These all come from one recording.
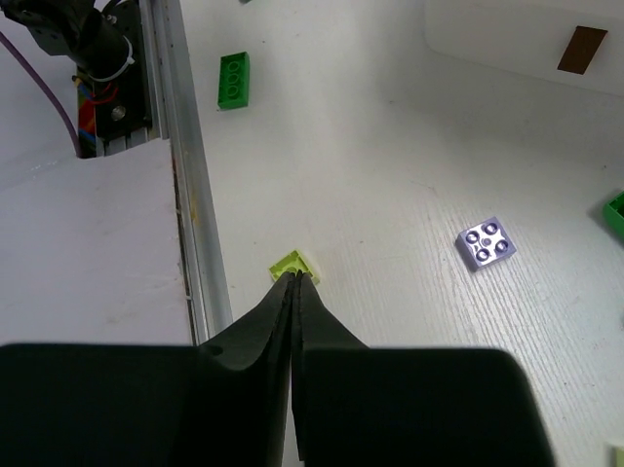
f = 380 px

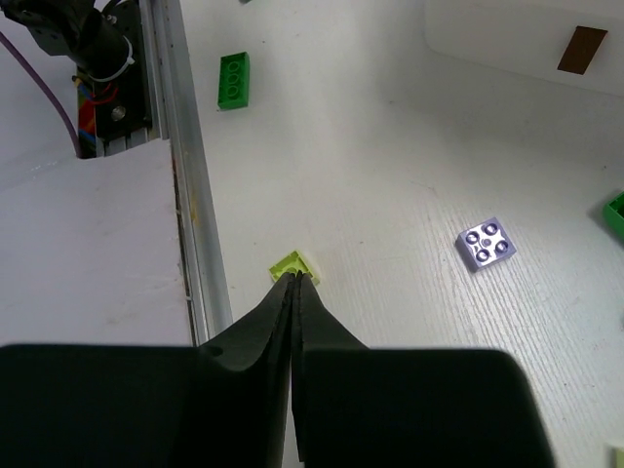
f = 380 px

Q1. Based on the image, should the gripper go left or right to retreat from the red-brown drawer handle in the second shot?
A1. left

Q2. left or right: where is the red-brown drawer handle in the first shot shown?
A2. right

